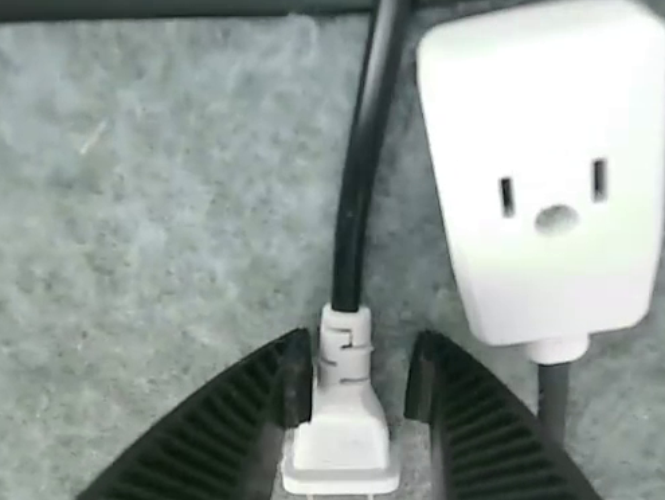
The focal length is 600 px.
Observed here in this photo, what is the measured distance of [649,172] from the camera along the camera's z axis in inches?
3.12

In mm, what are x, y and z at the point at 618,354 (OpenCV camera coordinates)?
(56, 21, 117)

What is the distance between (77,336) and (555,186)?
0.321ft

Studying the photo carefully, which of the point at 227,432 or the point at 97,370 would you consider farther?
the point at 97,370

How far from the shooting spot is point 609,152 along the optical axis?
0.255 feet

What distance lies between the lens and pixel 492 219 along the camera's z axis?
84mm

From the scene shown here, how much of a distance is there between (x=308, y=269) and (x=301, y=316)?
0.011m

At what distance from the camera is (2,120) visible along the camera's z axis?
10.6 centimetres

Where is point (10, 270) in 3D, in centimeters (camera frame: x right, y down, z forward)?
(-6.2, 0.4, 12.1)

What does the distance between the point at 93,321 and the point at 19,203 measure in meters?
0.027

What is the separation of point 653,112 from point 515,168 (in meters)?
0.018

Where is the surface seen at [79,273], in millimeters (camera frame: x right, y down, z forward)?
(-48, 5, 119)

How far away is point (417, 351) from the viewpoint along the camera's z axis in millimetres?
117

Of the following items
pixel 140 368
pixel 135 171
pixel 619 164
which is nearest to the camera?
pixel 619 164

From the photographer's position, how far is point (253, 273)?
4.56 inches

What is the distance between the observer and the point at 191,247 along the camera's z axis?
0.114 metres

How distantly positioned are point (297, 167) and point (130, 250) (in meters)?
0.037

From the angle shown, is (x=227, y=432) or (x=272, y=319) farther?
(x=272, y=319)

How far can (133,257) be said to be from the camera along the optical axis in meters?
0.117

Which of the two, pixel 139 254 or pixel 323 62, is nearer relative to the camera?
pixel 323 62

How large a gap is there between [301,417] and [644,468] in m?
0.078

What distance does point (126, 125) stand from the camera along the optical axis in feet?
0.342

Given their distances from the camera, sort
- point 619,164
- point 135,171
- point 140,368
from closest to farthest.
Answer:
point 619,164, point 135,171, point 140,368
